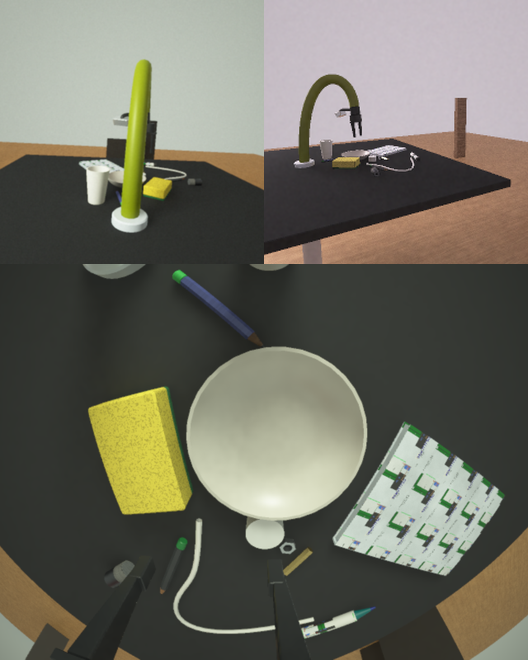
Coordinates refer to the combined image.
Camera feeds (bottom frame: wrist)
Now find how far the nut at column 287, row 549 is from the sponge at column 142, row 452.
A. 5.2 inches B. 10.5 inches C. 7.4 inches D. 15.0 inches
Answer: C.
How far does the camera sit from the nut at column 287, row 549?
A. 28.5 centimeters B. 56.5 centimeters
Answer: A.
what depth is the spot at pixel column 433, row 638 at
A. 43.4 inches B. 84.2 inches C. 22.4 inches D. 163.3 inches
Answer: A.
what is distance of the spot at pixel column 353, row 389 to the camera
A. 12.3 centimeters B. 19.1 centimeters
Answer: B.
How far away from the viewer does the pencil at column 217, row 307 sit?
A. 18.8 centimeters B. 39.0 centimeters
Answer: A.
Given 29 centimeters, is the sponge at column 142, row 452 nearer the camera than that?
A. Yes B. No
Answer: A.
